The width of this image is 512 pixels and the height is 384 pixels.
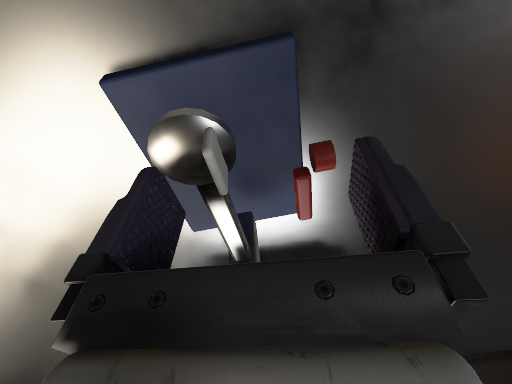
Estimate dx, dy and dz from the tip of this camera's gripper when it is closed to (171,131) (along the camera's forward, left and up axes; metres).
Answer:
(-0.059, 0.026, 0.012)

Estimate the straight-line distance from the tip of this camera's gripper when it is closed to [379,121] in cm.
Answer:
8.4

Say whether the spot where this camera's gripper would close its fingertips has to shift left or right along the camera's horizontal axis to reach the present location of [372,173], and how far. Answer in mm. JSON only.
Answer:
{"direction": "right", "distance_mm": 43}

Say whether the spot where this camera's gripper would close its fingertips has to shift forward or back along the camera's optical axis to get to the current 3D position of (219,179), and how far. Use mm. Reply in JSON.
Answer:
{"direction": "back", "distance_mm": 60}

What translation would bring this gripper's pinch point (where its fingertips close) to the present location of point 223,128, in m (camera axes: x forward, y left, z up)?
(-0.057, 0.011, 0.013)

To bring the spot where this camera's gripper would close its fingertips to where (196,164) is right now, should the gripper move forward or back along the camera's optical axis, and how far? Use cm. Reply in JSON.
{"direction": "back", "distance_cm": 5.1}

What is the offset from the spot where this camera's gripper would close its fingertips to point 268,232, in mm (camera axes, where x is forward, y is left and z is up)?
(89, -10, -42)

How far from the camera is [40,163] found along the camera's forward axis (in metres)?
0.149

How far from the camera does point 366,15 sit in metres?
0.109

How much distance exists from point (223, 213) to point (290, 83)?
6.9 cm

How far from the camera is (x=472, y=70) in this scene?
13.1cm

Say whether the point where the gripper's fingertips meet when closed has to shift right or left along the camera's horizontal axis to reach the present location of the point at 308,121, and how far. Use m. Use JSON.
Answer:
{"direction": "right", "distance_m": 0.030}

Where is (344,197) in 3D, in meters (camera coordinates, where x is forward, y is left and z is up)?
(0.195, -0.070, -0.004)

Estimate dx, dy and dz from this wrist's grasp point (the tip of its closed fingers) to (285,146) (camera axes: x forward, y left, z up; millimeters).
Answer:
(12, -16, 21)

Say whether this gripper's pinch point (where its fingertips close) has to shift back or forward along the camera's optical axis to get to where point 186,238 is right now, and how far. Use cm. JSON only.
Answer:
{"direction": "forward", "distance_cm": 8.5}

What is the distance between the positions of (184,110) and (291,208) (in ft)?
0.416

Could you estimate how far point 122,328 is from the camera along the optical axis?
0.061 m

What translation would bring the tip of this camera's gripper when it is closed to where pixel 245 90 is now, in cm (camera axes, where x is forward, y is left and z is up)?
(-1.3, 0.6, 4.3)

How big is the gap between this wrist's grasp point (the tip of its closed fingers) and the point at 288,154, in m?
0.030

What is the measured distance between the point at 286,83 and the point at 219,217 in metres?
0.070
